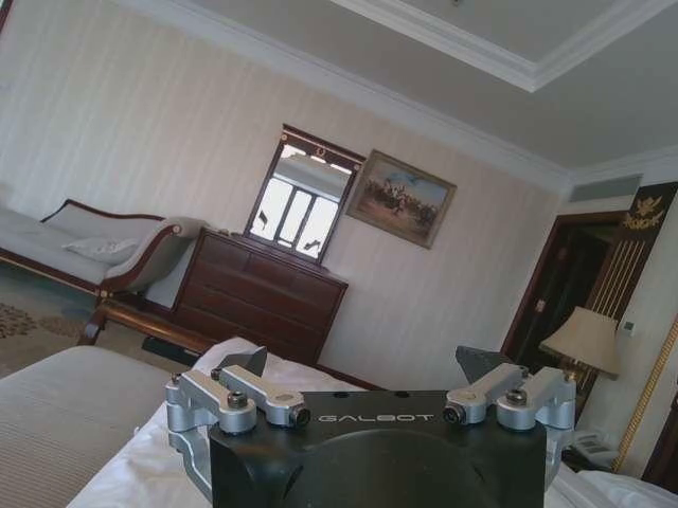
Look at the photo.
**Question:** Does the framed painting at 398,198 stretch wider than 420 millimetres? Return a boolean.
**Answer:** True

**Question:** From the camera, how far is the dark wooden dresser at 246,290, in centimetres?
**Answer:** Around 311.1 centimetres

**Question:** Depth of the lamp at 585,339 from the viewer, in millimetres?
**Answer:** Around 2361 millimetres

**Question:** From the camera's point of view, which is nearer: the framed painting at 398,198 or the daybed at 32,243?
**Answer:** The daybed

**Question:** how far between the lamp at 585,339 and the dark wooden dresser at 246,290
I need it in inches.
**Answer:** Around 88.1 inches

